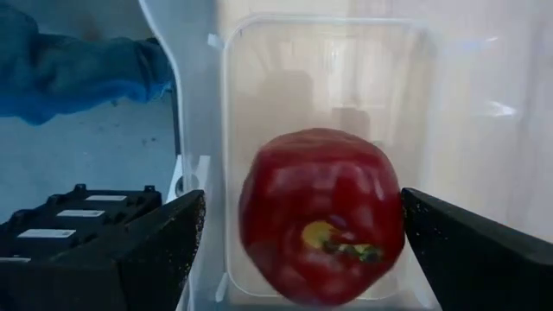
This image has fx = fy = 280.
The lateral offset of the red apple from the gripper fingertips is 6 millimetres to the right.
